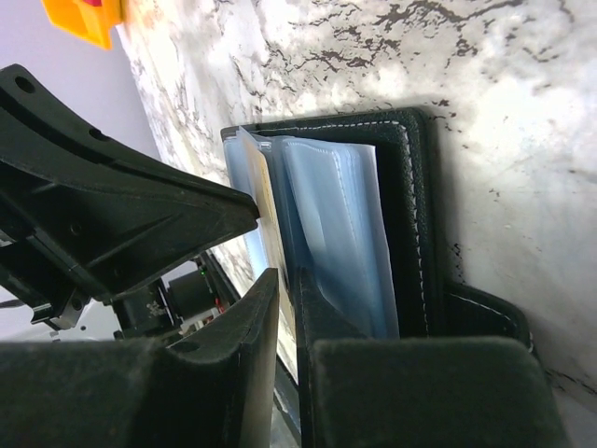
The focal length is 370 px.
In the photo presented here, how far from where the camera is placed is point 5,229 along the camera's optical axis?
139mm

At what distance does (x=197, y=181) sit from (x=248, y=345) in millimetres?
119

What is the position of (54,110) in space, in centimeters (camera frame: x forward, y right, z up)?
(15.8, -10.7, 5.0)

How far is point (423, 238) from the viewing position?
0.277 feet

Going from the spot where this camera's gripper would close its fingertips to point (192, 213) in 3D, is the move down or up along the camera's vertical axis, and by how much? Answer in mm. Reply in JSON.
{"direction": "up", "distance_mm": 26}

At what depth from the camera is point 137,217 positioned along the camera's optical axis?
16.8 cm

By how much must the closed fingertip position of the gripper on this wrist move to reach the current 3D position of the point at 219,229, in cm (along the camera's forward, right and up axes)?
(3.0, -3.4, 1.8)

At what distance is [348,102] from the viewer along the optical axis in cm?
9.9

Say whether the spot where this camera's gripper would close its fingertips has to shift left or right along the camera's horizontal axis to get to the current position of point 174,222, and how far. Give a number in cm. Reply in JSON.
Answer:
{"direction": "left", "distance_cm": 5.3}

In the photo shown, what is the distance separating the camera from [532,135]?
5.9 centimetres

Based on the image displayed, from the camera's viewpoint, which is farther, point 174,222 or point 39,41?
point 39,41

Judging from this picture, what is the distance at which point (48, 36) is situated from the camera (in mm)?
558

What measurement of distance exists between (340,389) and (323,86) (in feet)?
0.310

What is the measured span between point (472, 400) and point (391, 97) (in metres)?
0.070

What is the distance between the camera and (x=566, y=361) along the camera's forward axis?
0.067 metres

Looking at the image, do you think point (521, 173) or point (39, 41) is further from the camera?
point (39, 41)

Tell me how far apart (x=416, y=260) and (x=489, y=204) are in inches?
0.92

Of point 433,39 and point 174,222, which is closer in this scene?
point 433,39

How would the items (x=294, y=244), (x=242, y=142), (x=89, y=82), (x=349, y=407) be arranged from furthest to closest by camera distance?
(x=89, y=82), (x=242, y=142), (x=294, y=244), (x=349, y=407)

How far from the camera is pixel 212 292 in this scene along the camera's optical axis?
20.71 inches

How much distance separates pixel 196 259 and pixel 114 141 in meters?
0.421

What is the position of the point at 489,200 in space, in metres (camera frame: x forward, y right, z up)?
(0.070, 0.036, 0.005)

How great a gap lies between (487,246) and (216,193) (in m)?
0.130

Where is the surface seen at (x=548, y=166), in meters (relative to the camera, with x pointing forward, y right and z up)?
(0.058, 0.040, 0.009)

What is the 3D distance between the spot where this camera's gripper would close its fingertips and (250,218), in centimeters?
4.3

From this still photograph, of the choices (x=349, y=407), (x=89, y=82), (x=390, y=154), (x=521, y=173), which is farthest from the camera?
(x=89, y=82)

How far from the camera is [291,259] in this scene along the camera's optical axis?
5.54 inches
